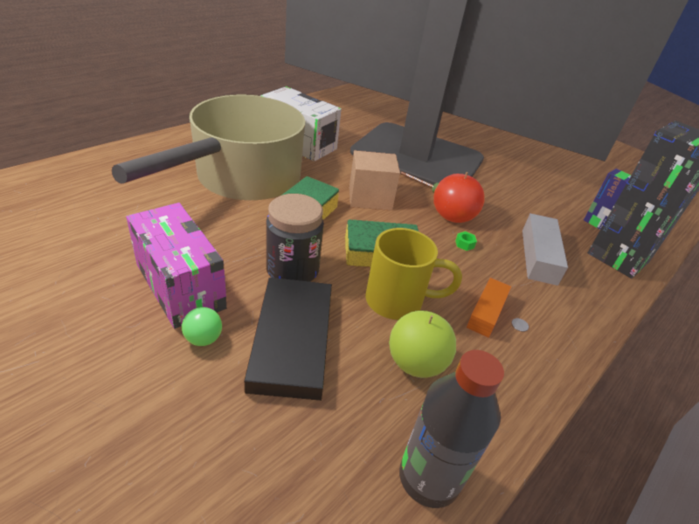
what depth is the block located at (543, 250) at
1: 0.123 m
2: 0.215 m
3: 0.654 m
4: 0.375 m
3: 0.654 m
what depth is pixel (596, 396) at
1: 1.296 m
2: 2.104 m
1: 1.296 m
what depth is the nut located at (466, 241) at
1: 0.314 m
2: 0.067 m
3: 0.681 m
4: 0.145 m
3: 0.681 m
